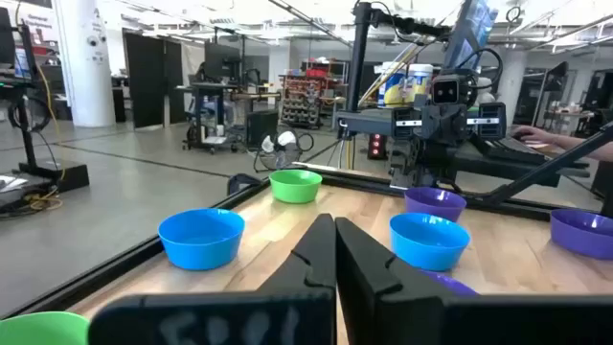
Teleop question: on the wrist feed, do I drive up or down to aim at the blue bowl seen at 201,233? down
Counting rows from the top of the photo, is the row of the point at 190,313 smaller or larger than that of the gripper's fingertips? larger
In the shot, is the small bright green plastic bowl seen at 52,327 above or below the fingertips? below
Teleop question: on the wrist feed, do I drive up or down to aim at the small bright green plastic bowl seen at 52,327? down
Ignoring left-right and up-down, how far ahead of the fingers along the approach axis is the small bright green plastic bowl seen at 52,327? 0.104m
